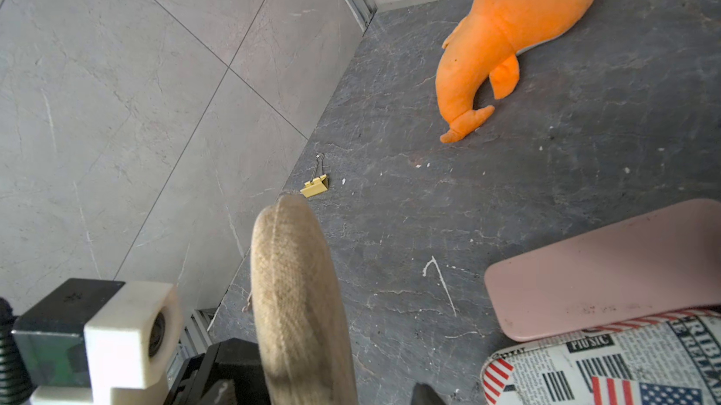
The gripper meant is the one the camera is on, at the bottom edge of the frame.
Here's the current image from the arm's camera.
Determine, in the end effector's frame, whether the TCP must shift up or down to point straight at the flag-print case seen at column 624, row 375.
down
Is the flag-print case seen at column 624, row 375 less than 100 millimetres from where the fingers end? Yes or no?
no
